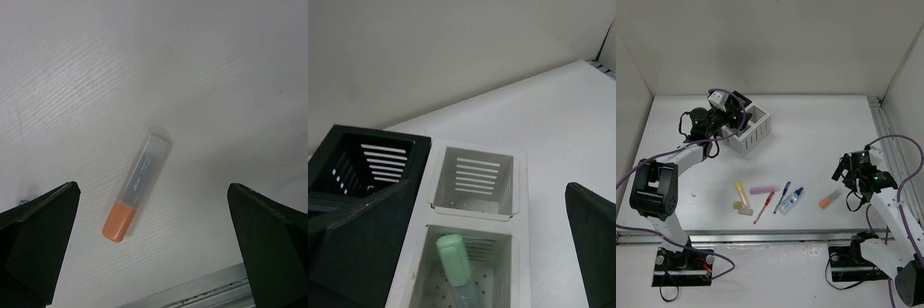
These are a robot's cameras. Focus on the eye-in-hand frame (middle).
With 7 cm more along my pointing direction, would I still be short of the black container located at (359, 144)? Yes or no? Answer: yes
how far sideways is the white container located at (520, 193) from the tool tip
[cm] Answer: right 2.8
In the direction the gripper is pointing, how far off is the white container located at (520, 193) (cm)? Answer: 5.0
